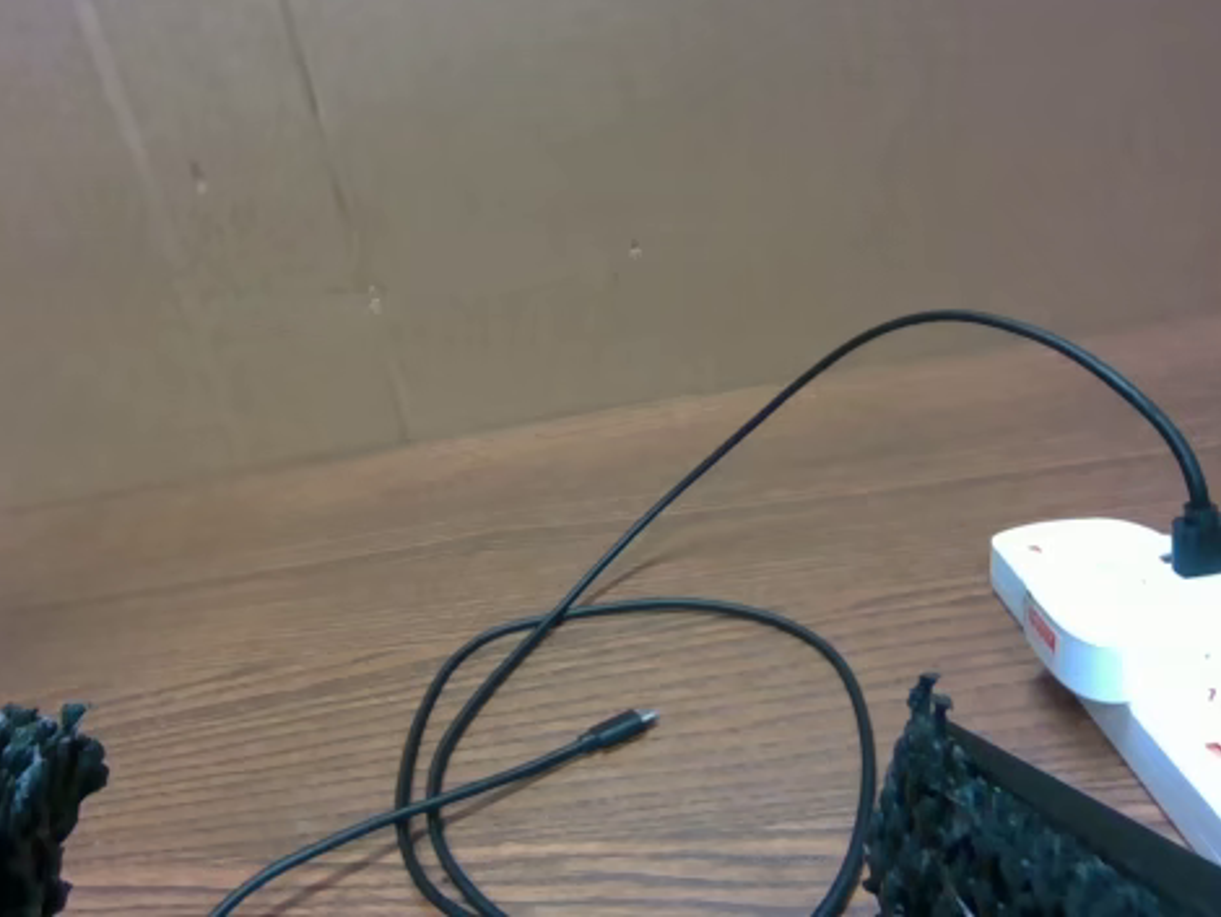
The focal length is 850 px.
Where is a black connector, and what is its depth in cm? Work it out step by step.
Position in the image: (1201, 557)
Endpoints: (1201, 505), (1201, 575)
Apparent size = 575 - 505 = 70 px
Real size ~ 2.3 cm
Distance = focal length * real size / apparent size = 850 * 2.3 / 70 = 27.9 cm
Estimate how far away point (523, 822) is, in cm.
31.4
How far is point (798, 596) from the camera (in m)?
0.394
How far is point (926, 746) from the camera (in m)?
0.088
